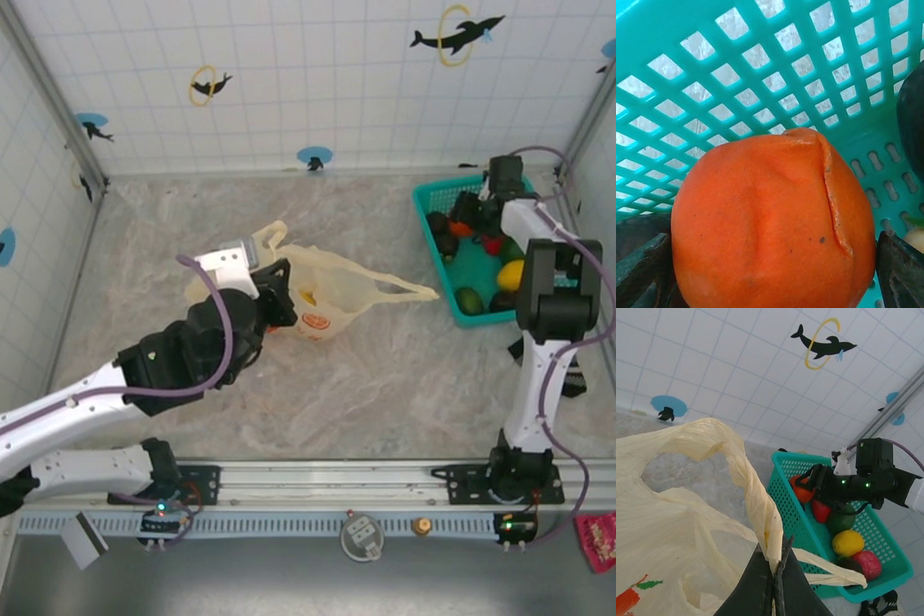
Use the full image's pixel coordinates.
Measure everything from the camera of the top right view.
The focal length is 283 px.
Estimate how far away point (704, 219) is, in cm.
8.5
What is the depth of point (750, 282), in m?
0.07
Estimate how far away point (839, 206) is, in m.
0.08
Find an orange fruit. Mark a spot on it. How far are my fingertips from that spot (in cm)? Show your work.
Where the fingertips would meet: pixel (774, 248), depth ≈ 9.5 cm
Orange fruit: pixel (773, 231), depth ≈ 8.0 cm
Forward = object depth − fingertip depth = 8.0 − 9.5 = -1.5 cm
Right of the fingertips ≈ -0.1 cm
Down from the fingertips ≈ -1.0 cm
Total distance = √(forward² + right² + down²) = √((-1.5)² + (-0.1)² + (-1.0)²) = 1.8 cm
